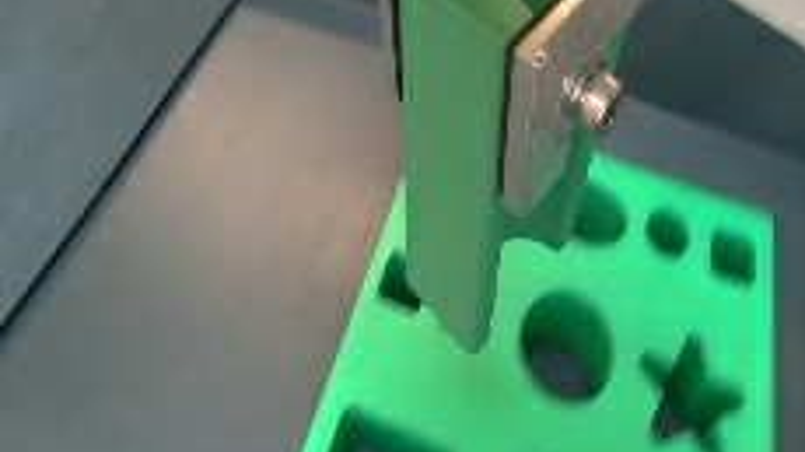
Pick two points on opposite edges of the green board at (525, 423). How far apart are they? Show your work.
Physical size ~ 24.1 cm
Edge pixels: (316, 423), (771, 423)
Size in the image = 771 - 316 = 455 px
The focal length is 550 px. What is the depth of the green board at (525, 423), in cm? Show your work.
Depth = focal length * physical size / size in the image = 550 * 24.1 / 455 = 29.1 cm
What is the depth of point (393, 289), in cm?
34.4
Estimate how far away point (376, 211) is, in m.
0.403
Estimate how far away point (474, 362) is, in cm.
30.0
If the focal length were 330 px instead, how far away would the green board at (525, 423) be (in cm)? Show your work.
Depth = focal length * physical size / size in the image = 330 * 24.1 / 455 = 17.5 cm
